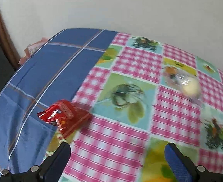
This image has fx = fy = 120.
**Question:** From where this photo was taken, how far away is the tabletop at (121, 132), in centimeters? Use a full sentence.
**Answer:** Relative to the camera, the tabletop at (121, 132) sits at a depth of 20.5cm.

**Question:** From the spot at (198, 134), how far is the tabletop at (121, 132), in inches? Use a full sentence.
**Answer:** The direct distance between the spot at (198, 134) and the tabletop at (121, 132) works out to 6.9in.

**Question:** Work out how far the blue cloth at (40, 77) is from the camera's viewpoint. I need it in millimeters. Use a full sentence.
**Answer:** From the lens, the blue cloth at (40, 77) is about 299mm away.

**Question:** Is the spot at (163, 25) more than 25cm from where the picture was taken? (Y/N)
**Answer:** Y

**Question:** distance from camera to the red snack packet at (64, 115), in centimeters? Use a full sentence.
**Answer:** The red snack packet at (64, 115) has a depth from the camera of 18.1cm.

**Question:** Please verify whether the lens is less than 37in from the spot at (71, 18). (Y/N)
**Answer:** Y

